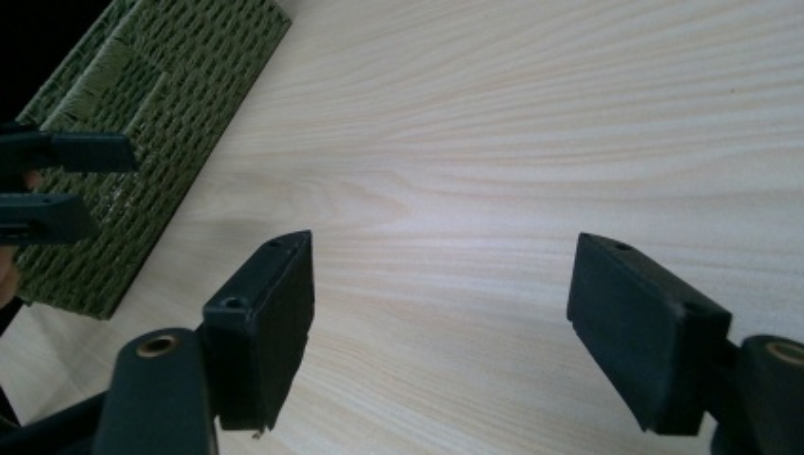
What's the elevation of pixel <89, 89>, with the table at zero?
113 mm
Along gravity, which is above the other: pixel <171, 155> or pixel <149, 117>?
Pixel <149, 117>
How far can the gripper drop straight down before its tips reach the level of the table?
71 mm
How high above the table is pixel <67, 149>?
118 mm
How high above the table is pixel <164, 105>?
60 mm
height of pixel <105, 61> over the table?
116 mm
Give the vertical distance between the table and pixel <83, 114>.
106 mm
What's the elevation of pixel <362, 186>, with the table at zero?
0 mm
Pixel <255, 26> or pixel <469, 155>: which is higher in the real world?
Pixel <255, 26>
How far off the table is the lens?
157 mm
